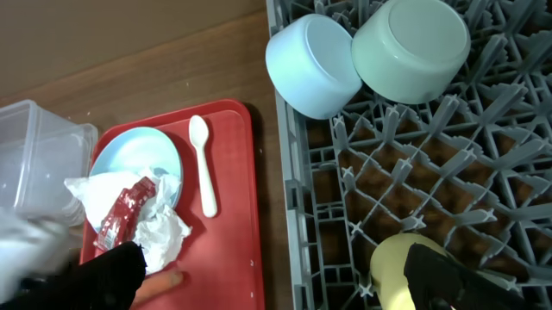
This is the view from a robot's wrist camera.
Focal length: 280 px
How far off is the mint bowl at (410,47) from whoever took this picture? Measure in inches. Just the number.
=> 10.4
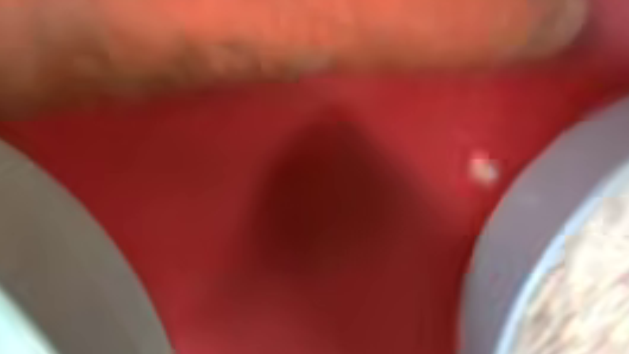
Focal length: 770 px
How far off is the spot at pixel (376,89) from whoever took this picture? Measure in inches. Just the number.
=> 6.4
